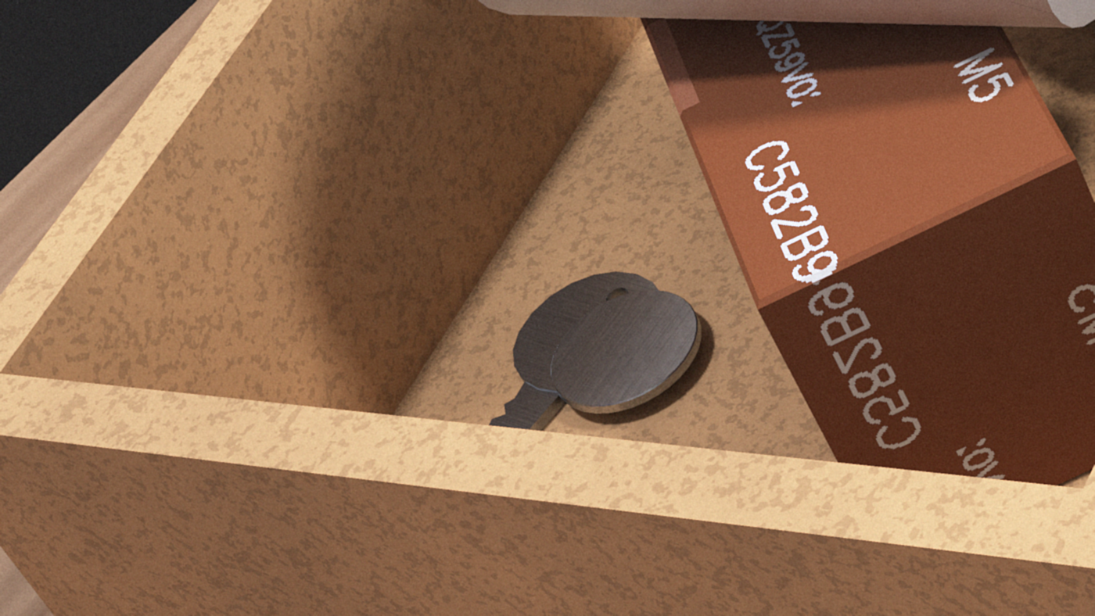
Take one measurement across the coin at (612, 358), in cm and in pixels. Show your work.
Real size ≈ 2.6 cm
Opposite edges: (556, 391), (694, 312)
Apparent size = √((694 − 556)² + (391 − 312)²) = 159 px
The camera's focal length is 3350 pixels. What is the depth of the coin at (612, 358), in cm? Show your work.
Depth = focal length × real size / apparent size = 3350 × 2.6 / 159 = 54.8 cm
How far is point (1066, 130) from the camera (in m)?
0.55
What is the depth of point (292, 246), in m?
0.54
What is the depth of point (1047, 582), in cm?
38.2
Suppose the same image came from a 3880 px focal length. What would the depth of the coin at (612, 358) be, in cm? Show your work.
Depth = focal length × real size / apparent size = 3880 × 2.6 / 159 = 63.4 cm
